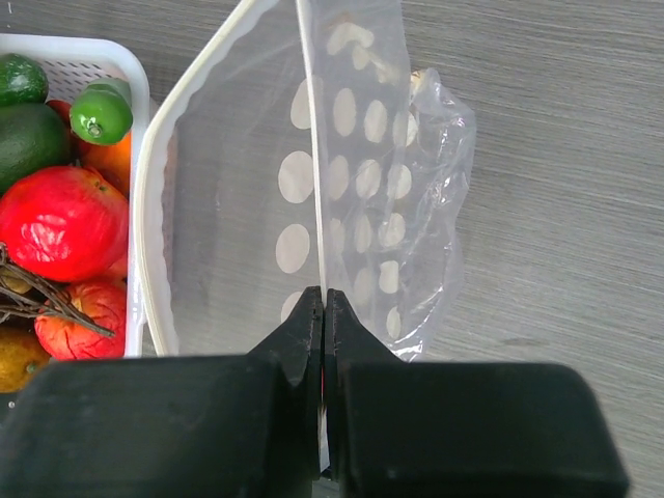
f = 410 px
* **camera depth of the surface at <399, 182>:** 34cm
* **camera range to the surface at <604, 348>:** 34cm
* **distance from camera to the surface at <505, 263>:** 35cm
* **the surface at <287, 142>–the surface at <637, 230> distance:** 30cm
* **distance camera to the surface at <637, 230>:** 33cm
* **measured depth of the surface at <129, 173>:** 33cm
